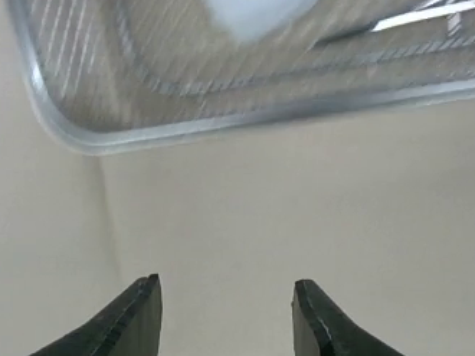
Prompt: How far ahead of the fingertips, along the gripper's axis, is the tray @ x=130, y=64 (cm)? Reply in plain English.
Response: Ignoring sideways offset, the tray is ahead of the fingertips along the approach axis by 15.0 cm.

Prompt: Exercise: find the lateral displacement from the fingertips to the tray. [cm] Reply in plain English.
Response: To be in line with the tray, the fingertips should slide 5.0 cm to the left.

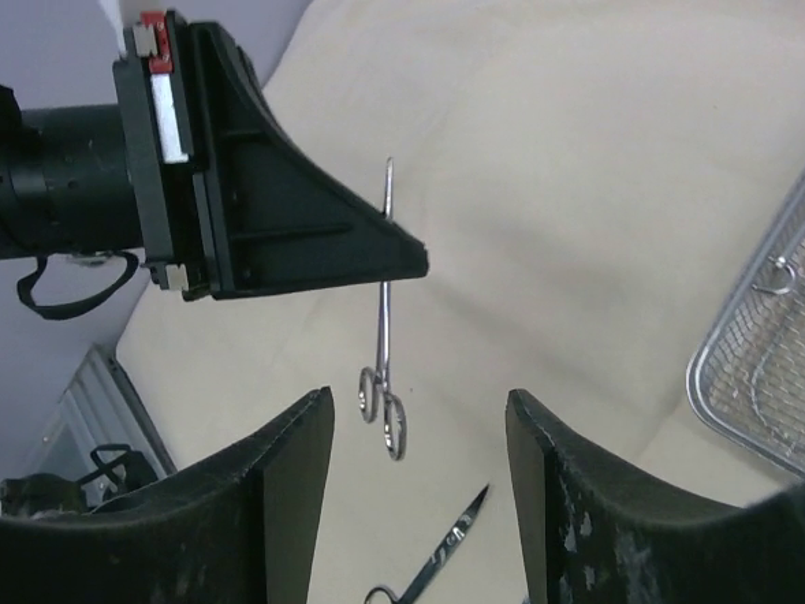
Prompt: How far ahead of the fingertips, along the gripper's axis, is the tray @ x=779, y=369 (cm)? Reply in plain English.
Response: Ignoring sideways offset, the tray is ahead of the fingertips along the approach axis by 8.5 cm.

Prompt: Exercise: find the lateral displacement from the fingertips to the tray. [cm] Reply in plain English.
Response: To be in line with the tray, the fingertips should slide 18.8 cm to the right.

